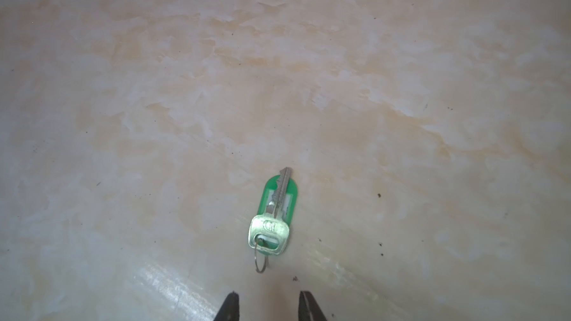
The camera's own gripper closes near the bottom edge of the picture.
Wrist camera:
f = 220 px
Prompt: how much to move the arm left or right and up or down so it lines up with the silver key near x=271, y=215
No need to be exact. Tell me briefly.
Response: Move 0cm right and 1cm up.

